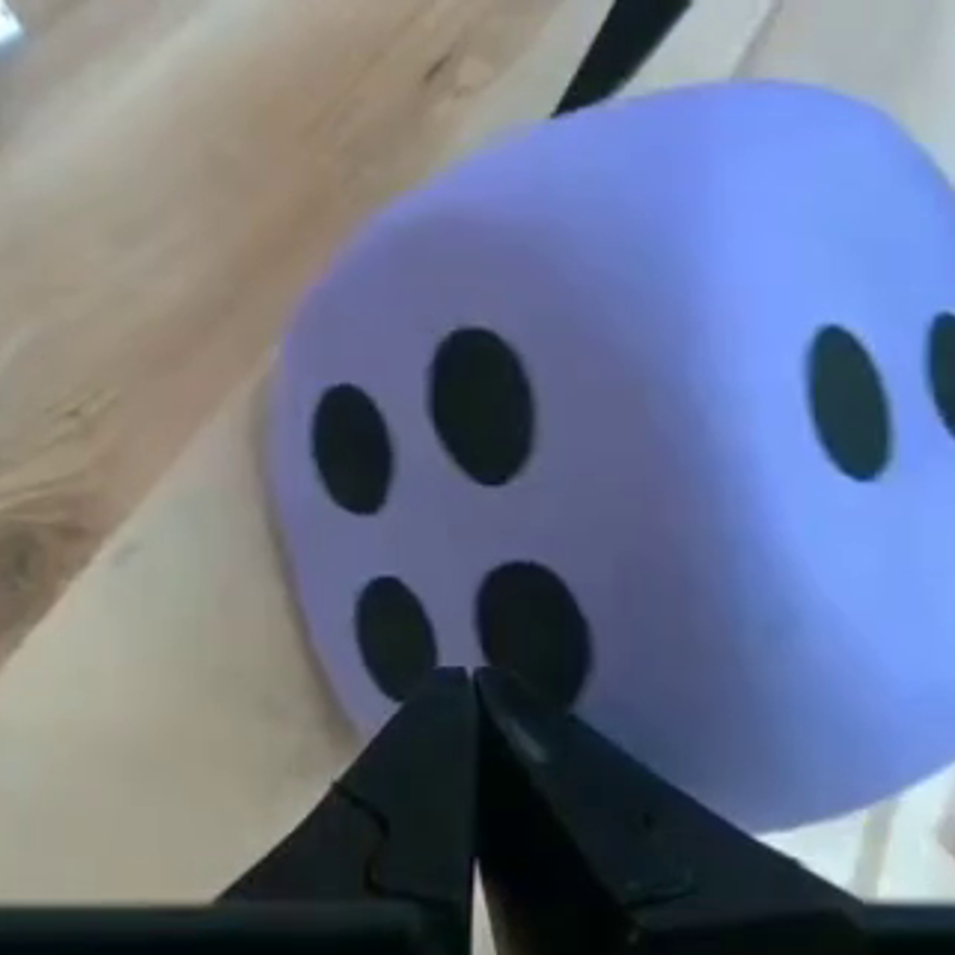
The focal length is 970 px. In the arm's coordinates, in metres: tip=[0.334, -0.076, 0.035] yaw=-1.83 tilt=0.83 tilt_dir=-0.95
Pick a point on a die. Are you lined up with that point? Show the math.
Die: at (685, 537)
Spot straight below the gripper: (295, 733)
Error right in the image: about 0.002 m
Error up in the image: about 0.014 m
Image right, in the arm's axes = (cos(yaw), sin(yaw)) = (cos(-1.83), sin(-1.83)) = (-0.256, -0.967)
Image up, in the arm's axes = (-sin(yaw), cos(yaw)) = (0.967, -0.256)
Move = error right * image right + error up * image up = 0.002 * (-0.256, -0.967) + 0.014 * (0.967, -0.256) = (0.013, -0.006) m
Goal = tip + move = (0.334, -0.076) + (0.013, -0.006) = (0.347, -0.082) m
Length of the move = sqrt(0.013^2 + (-0.006)^2) = 0.014 m
Lined up (within 0.02 m)? 0.014 < 0.02, so yes
